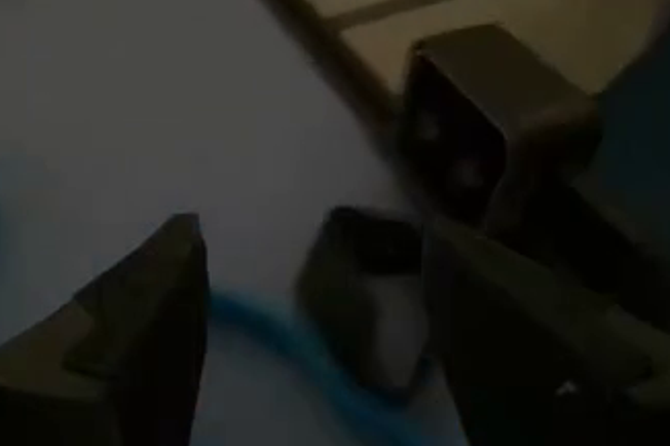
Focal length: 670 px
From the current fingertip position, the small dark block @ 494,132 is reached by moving 5 cm right, 0 cm up and 6 cm forward.
